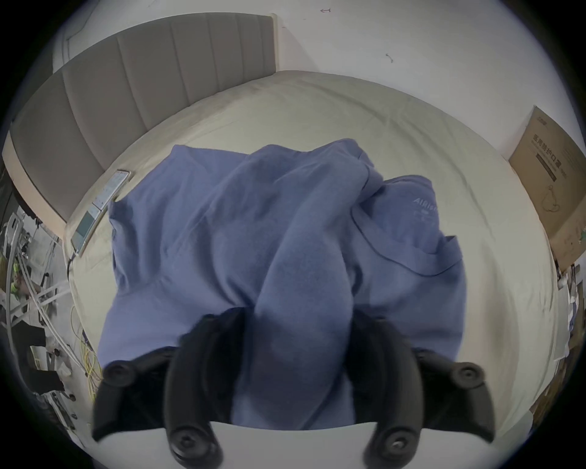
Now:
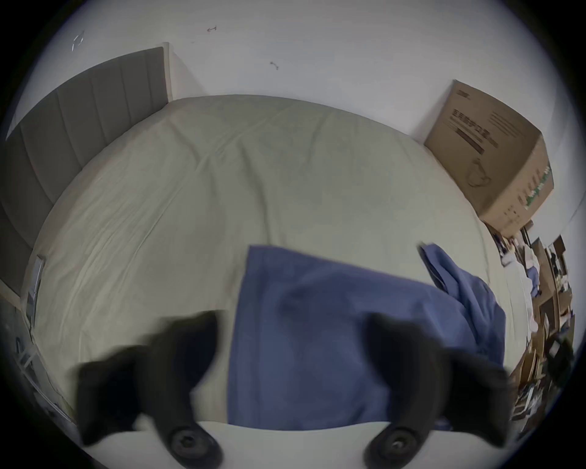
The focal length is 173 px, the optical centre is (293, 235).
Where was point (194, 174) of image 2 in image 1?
[385, 128]
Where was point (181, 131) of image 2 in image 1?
[329, 91]
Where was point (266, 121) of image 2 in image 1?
[405, 107]
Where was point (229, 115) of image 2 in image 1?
[368, 92]
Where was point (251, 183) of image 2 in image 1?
[437, 153]
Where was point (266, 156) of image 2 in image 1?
[431, 136]
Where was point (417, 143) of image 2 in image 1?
[504, 160]
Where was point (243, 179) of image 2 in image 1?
[429, 147]
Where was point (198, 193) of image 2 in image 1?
[402, 144]
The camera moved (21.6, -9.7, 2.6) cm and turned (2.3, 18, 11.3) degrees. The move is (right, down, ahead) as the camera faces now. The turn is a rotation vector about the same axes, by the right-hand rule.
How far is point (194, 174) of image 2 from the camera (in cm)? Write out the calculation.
Match in image 1: (385, 128)
Lens distortion: too large to triangulate
Depth by eye ≈ 26.3 cm
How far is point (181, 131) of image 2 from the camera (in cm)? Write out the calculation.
Match in image 1: (329, 91)
Lens distortion: too large to triangulate
Depth by eye ≈ 36.1 cm
